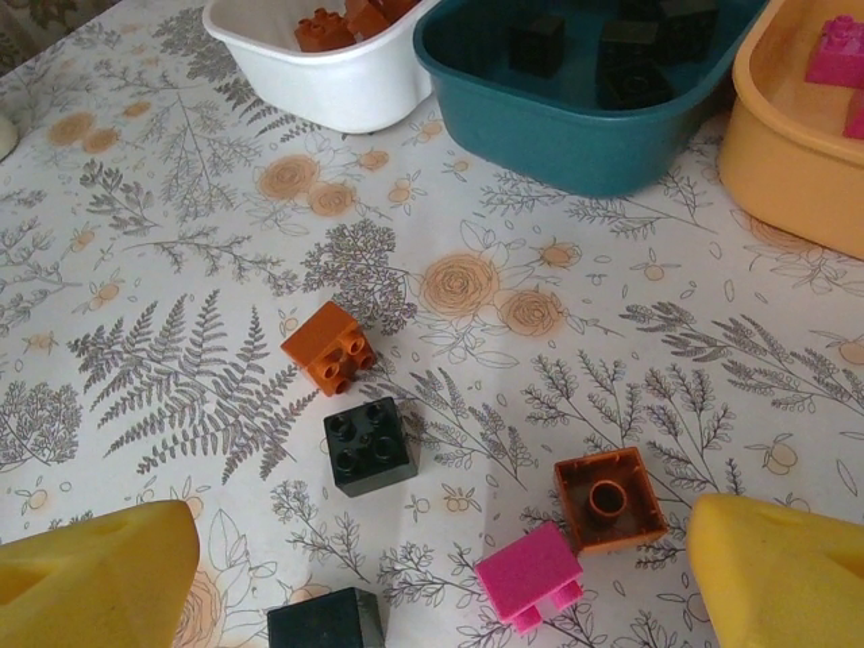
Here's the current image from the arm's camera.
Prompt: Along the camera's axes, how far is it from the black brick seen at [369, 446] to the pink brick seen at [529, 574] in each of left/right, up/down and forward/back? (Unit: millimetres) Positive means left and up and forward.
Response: -58, -32, -44

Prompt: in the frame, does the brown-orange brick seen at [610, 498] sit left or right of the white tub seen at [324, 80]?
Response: right

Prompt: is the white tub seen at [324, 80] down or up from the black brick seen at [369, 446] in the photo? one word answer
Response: up

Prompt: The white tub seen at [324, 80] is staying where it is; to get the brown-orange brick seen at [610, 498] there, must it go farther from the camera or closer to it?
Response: farther

